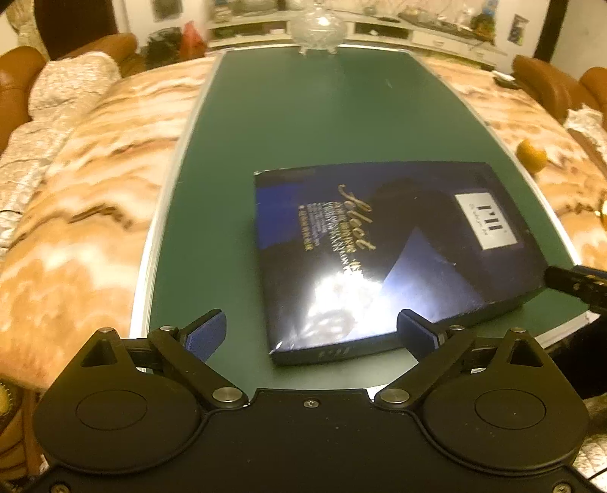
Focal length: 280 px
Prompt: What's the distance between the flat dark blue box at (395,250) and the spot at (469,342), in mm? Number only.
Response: 136

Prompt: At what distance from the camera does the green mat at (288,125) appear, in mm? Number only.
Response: 415

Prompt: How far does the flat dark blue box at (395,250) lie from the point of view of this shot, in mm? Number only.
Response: 215

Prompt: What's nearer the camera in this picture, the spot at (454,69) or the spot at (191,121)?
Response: spot at (191,121)

